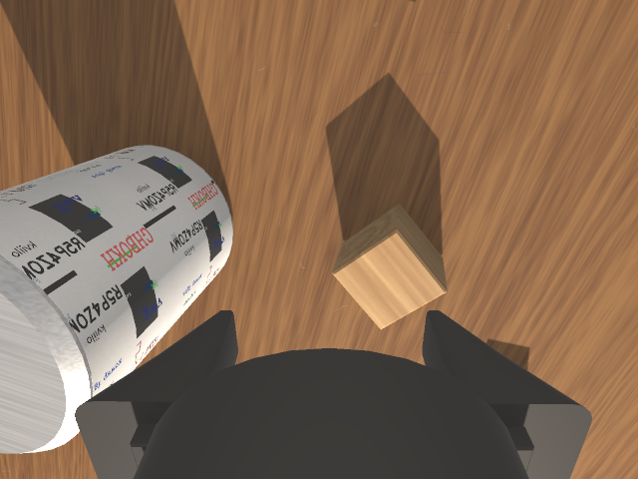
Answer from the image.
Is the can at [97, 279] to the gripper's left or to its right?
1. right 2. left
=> 2
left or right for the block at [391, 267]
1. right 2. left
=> 1
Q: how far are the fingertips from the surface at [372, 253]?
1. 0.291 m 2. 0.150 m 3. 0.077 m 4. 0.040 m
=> 4
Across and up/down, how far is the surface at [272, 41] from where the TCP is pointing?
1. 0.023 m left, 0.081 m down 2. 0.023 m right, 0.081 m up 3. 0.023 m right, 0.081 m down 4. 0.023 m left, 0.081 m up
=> 4
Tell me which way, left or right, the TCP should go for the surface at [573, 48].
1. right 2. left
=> 1
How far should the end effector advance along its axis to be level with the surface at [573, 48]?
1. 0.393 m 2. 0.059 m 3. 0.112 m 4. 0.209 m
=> 2
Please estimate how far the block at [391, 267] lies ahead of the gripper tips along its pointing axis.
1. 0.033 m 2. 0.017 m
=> 1
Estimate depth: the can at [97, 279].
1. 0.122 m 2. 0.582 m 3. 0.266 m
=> 1
